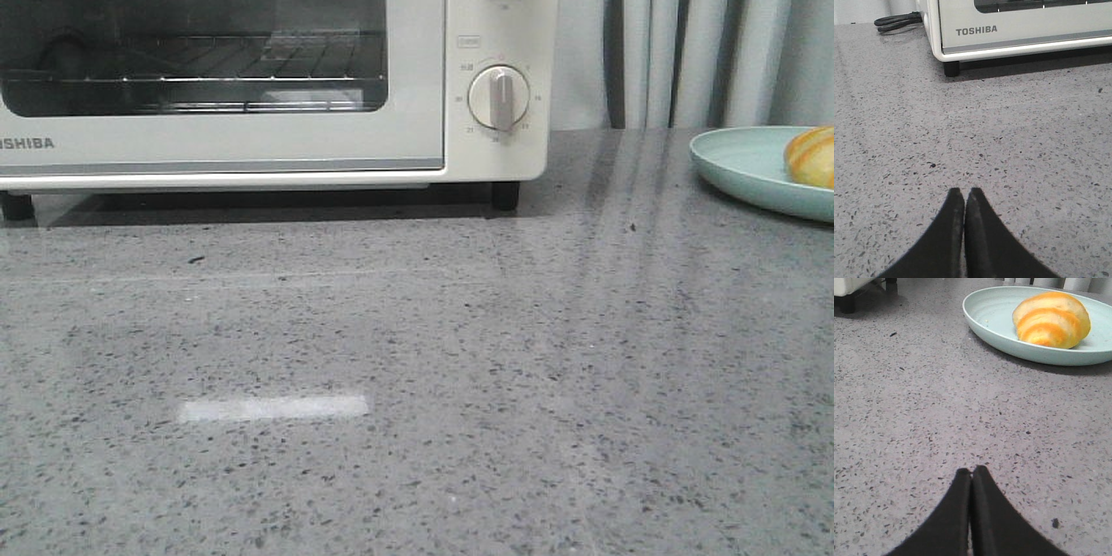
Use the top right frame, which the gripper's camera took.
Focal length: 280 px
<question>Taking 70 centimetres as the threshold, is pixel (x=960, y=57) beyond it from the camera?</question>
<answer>No.</answer>
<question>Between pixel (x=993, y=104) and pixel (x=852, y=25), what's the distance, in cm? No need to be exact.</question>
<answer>40 centimetres.</answer>
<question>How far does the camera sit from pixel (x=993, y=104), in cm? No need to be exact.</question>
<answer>26 centimetres.</answer>
